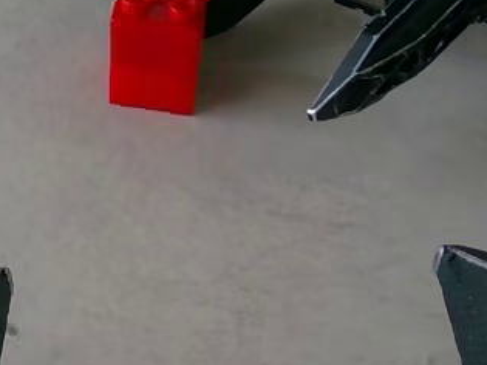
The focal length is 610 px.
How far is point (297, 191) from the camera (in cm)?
20.9
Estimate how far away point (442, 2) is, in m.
0.198
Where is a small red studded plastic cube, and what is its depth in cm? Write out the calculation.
Position in the image: (158, 16)
Edge pixels: (109, 33), (201, 44)
Size in the image = √((201 - 109)² + (44 - 33)²) = 93 px
True size ≈ 3.2 cm
Depth = focal length × true size / size in the image = 610 × 3.2 / 93 = 21.0 cm
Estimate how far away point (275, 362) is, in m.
0.171
